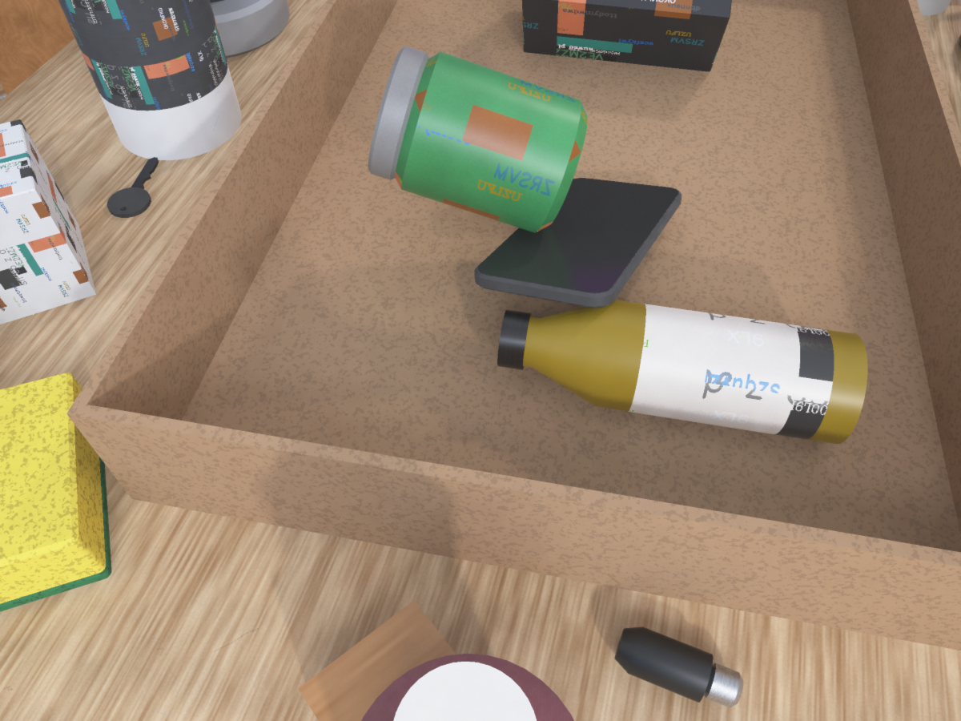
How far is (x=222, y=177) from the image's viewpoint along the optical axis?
40.5 centimetres

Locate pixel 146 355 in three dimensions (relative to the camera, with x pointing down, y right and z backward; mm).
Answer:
(-2, -156, -353)

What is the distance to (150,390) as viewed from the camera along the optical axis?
361 millimetres

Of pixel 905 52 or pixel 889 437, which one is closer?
pixel 889 437

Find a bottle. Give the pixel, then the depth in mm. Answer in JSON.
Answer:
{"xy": [697, 367], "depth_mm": 357}

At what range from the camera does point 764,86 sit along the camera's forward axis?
0.586 metres

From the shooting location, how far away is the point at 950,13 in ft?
2.171

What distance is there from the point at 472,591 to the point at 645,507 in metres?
0.100

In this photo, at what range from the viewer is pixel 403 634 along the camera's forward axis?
0.966 ft

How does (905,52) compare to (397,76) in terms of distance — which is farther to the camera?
(905,52)

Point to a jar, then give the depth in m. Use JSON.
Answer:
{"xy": [477, 138], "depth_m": 0.378}

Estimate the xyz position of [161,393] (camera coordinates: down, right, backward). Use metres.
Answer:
(0.016, -0.157, -0.372)

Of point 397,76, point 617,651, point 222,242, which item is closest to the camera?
point 617,651

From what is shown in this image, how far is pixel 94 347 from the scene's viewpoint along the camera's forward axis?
16.89 inches

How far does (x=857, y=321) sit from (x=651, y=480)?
0.169m

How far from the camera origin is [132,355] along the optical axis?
13.47 inches

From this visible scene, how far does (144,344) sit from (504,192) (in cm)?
19.0

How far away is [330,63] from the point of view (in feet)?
1.734

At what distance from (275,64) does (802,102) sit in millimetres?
412
